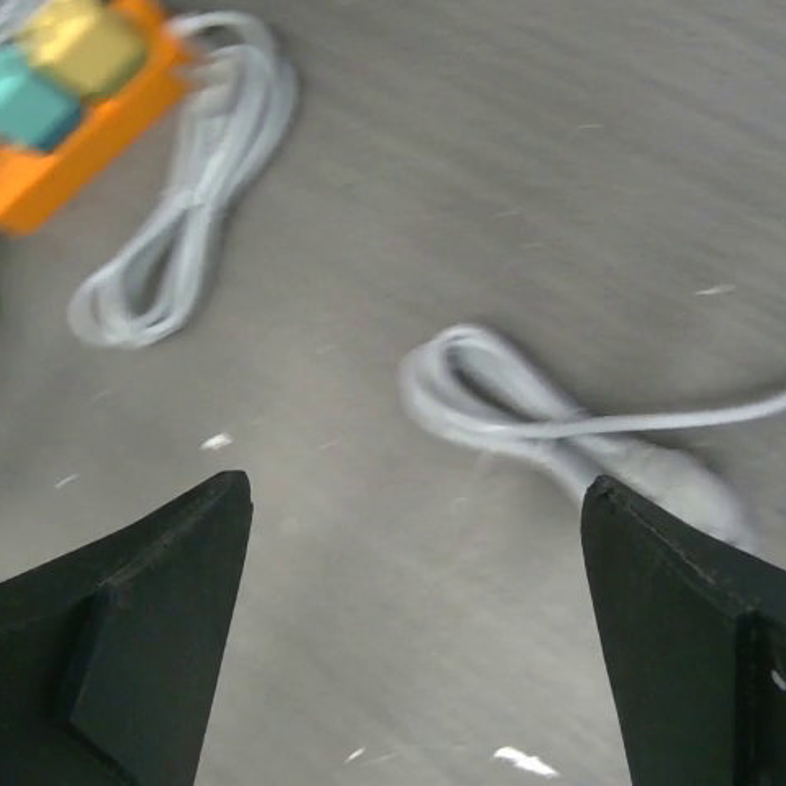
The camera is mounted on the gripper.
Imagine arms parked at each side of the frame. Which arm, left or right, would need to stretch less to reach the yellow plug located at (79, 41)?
left

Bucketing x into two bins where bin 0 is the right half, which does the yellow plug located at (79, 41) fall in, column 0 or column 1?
column 1

